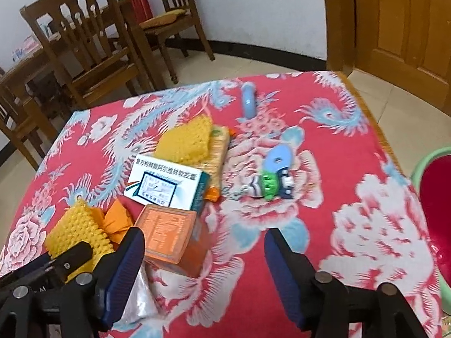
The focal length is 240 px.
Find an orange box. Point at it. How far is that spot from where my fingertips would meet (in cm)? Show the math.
Where the fingertips would meet: pixel (208, 236), depth ≈ 12.9 cm
Orange box: pixel (177, 243), depth ≈ 16.6 cm
Forward = object depth − fingertip depth = 16.6 − 12.9 = 3.7 cm
Right of the fingertips ≈ -2.2 cm
Down from the fingertips ≈ 1.6 cm
Straight-line distance = √(forward² + right² + down²) = √(3.7² + (-2.2)² + 1.6²) = 4.6 cm
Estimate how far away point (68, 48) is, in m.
0.785
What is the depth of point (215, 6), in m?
1.428
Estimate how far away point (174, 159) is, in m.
0.251
